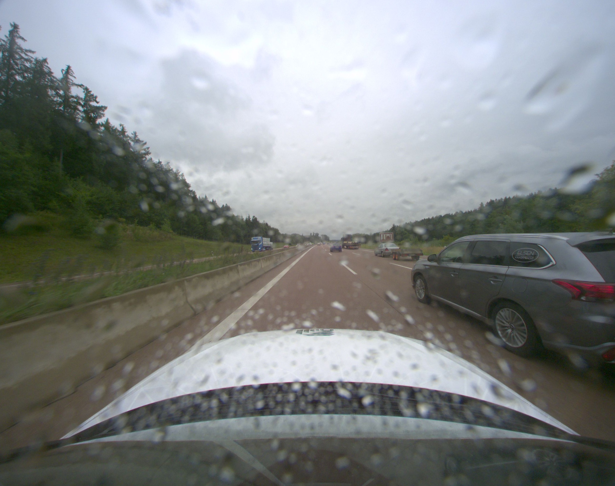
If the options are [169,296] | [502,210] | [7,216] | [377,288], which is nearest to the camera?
[169,296]

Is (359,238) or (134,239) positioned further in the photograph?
(359,238)

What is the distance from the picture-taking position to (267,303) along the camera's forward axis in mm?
5875

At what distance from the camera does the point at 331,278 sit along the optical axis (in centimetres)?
982

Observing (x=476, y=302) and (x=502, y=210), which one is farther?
(x=502, y=210)

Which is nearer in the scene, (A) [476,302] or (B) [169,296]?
(A) [476,302]

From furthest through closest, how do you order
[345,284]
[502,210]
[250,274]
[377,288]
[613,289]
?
1. [502,210]
2. [250,274]
3. [345,284]
4. [377,288]
5. [613,289]

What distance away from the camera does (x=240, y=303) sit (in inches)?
232

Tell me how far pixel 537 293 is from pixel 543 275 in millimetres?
218

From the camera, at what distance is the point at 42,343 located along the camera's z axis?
2400mm

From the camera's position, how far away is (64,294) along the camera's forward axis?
3.05 m

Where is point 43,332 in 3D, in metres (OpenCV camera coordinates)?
(-2.81, 0.94, 2.41)

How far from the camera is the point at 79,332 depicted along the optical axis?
2776 mm

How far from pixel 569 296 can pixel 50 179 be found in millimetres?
58921

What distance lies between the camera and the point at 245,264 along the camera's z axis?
30.9 ft

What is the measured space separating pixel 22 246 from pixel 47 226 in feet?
22.0

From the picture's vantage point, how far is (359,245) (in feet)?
163

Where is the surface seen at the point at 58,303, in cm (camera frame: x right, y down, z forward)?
(-301, 73, 274)

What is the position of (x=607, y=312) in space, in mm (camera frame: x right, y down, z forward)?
(2693, 634, 2098)

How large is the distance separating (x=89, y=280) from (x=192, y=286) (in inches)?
73.4

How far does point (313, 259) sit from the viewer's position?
73.7 feet

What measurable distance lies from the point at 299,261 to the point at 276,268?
18.1ft

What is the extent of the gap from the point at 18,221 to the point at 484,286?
41909mm
